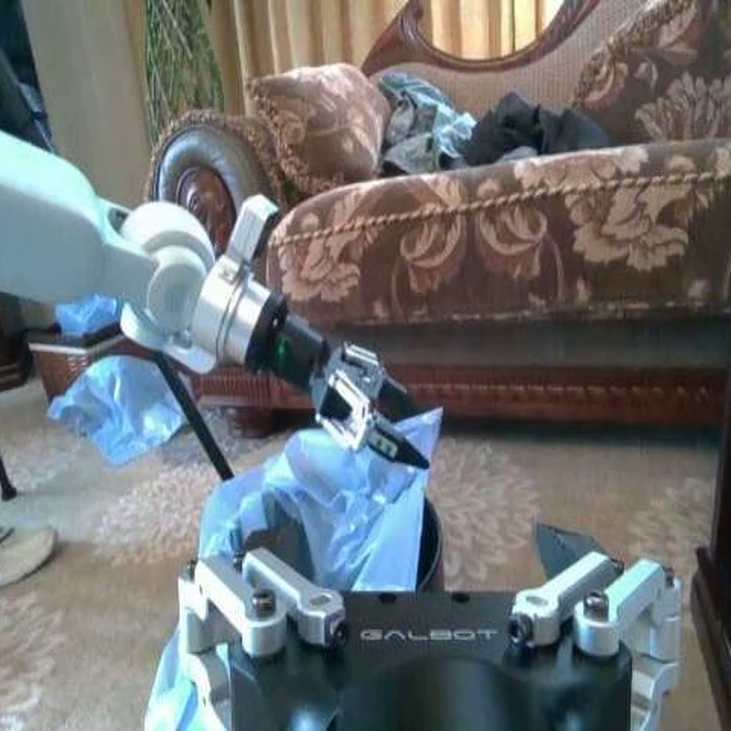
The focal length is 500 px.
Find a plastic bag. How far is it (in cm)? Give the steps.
Location: (119, 402)
Opposite edges: (84, 371), (153, 447)
Span in the image = √((153 - 84)² + (447 - 371)²) = 103 px
Actual span ≈ 29.8 cm
Depth = focal length × actual span / span in the image = 500 × 29.8 / 103 = 144.7 cm
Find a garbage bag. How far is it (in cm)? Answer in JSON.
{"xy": [354, 501], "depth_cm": 53.0}
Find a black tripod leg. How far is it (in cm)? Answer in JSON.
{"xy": [8, 494], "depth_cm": 121.9}
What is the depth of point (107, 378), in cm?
146.1
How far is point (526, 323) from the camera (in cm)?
100.8
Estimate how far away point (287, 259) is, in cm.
108.2
